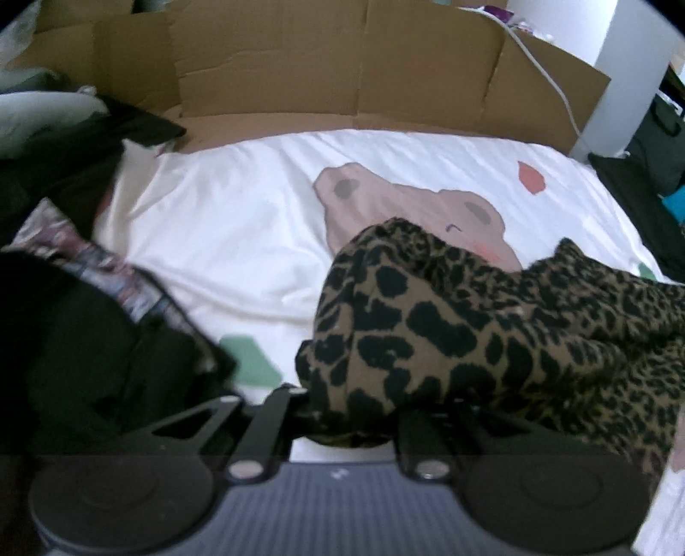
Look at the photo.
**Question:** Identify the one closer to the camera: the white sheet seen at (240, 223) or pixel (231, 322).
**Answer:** Pixel (231, 322) is in front.

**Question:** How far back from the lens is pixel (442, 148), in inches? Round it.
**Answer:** About 15 in from the camera.

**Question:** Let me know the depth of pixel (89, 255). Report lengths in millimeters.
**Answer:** 188 mm from the camera.

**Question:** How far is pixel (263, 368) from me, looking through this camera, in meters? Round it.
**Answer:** I'd say 0.21 m.

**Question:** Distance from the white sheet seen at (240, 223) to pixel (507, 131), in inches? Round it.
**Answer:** Looks like 18 in.

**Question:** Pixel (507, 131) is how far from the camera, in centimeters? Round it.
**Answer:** About 44 cm.

